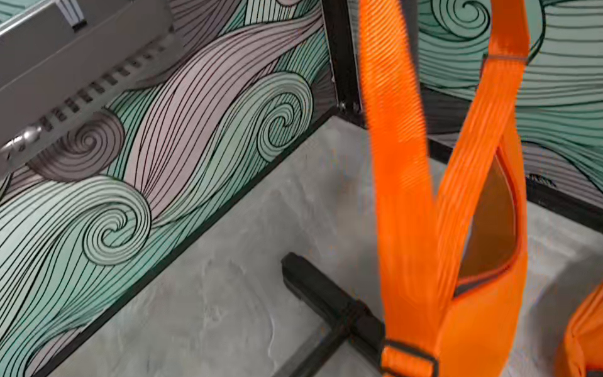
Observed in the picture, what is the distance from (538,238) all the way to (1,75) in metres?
0.64

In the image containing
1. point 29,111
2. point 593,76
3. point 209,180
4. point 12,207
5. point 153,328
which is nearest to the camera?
point 29,111

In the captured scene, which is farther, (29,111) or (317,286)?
(317,286)

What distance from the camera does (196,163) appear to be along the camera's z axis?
670mm

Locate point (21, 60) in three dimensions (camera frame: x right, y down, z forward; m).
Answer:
(-0.293, -0.126, 0.392)

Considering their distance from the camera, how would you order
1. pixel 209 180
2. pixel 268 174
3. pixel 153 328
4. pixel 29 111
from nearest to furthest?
pixel 29 111 < pixel 153 328 < pixel 209 180 < pixel 268 174

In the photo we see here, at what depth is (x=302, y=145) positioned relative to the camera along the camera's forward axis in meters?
0.77

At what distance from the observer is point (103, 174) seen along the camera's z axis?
1.830 ft

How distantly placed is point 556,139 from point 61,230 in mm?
682

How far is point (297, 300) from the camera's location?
581 mm

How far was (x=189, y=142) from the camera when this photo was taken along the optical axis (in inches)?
25.31

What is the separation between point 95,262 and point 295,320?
0.31 metres

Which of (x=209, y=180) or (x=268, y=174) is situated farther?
(x=268, y=174)

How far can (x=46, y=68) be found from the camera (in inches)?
12.13

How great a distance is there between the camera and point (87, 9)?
420mm

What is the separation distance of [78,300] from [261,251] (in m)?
0.29

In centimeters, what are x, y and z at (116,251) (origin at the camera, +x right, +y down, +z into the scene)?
(-28.8, 9.1, 62.4)

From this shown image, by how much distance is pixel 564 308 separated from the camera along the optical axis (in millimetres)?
526

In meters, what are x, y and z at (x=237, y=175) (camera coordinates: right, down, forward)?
(-0.119, -0.022, 0.744)

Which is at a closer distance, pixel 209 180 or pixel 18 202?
pixel 18 202

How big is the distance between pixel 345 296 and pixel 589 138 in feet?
1.19

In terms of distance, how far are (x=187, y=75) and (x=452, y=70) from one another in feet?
1.28

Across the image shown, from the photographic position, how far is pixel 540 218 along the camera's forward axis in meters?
0.60
